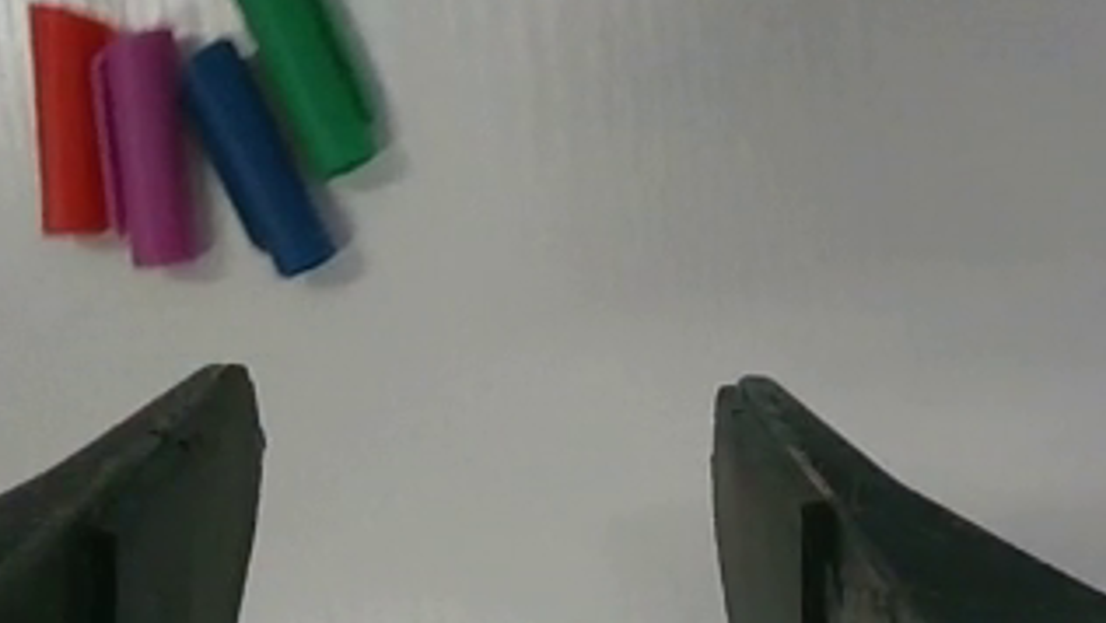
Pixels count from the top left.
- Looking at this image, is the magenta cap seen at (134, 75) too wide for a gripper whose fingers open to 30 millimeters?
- No.
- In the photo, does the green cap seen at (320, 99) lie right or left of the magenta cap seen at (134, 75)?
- Right.
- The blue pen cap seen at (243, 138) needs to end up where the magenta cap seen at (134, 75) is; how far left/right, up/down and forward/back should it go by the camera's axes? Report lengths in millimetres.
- Left 19 millimeters, up 11 millimeters, forward 2 millimeters.
